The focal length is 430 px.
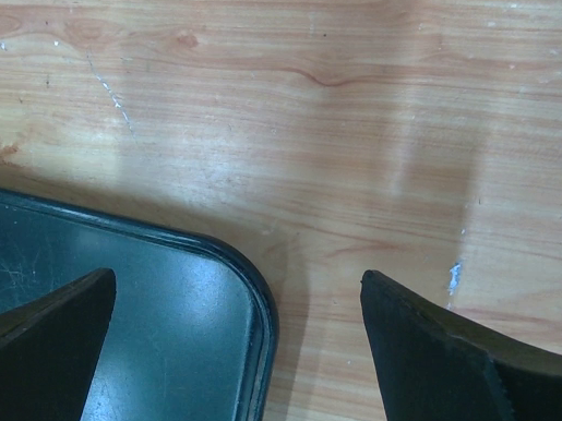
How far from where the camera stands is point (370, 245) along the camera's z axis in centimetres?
17.5

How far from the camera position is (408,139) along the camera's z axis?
0.540 feet

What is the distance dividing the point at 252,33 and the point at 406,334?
126 millimetres

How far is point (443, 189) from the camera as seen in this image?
16.5cm

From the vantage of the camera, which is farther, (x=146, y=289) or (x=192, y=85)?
(x=146, y=289)

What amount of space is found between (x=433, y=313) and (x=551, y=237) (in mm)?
86

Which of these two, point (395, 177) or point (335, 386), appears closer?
point (395, 177)

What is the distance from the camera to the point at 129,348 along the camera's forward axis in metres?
0.206

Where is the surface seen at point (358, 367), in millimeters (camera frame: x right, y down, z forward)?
(34, 68, 185)

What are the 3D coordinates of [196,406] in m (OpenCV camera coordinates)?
(-0.042, 0.097, 0.204)

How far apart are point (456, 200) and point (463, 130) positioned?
26mm

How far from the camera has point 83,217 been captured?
0.172m

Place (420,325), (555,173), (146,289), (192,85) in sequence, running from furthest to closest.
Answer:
(146,289)
(192,85)
(555,173)
(420,325)

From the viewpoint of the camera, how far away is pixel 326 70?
16.6 centimetres

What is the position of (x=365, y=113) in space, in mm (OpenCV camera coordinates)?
(32, -37, 166)

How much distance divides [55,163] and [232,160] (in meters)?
0.089

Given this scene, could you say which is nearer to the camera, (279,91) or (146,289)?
(279,91)

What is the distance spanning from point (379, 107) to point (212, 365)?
137 mm

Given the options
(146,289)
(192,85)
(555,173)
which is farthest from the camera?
(146,289)

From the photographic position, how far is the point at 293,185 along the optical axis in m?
0.177

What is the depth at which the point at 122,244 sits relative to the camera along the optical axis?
0.196 meters

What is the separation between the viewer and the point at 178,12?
0.173 m

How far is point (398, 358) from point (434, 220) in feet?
0.233
